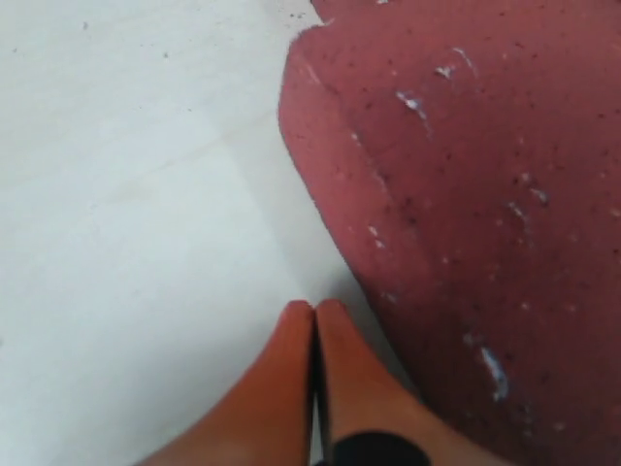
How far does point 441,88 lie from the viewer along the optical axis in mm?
115

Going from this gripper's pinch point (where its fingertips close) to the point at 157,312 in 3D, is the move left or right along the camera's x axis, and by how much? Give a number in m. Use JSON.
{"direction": "left", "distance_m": 0.044}

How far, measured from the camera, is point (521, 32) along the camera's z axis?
0.411ft

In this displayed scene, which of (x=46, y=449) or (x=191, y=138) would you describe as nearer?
(x=46, y=449)

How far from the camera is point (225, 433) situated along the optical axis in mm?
65

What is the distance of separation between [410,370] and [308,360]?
0.178 feet

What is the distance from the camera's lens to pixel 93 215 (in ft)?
0.459

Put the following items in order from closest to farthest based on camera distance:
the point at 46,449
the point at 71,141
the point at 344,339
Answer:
the point at 344,339 → the point at 46,449 → the point at 71,141

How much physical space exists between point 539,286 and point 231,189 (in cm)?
9.1

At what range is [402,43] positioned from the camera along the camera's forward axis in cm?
11.8

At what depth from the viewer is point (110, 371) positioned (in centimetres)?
12.6

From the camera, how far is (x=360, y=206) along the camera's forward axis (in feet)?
0.390

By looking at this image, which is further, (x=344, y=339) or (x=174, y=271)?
(x=174, y=271)

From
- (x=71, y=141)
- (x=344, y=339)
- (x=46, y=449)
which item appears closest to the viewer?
(x=344, y=339)

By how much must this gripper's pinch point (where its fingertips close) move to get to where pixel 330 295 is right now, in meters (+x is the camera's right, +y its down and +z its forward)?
(0.005, -0.007, 0.023)

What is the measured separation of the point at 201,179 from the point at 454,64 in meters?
0.081

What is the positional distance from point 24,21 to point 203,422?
155 millimetres

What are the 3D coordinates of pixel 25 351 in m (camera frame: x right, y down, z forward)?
(-0.073, 0.036, 0.125)

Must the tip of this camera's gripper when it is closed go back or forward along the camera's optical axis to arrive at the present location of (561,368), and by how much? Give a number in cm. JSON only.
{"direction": "back", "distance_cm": 2.4}

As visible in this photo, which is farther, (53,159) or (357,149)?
(53,159)

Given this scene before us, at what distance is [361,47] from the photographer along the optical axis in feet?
0.382

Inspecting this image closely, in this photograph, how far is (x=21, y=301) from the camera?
12.9 centimetres

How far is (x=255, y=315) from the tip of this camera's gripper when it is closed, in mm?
25

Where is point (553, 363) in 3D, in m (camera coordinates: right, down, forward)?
(0.048, 0.030, 0.095)

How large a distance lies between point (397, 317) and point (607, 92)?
0.257ft

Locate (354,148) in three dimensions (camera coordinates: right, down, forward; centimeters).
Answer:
(1.1, -1.4, 10.9)
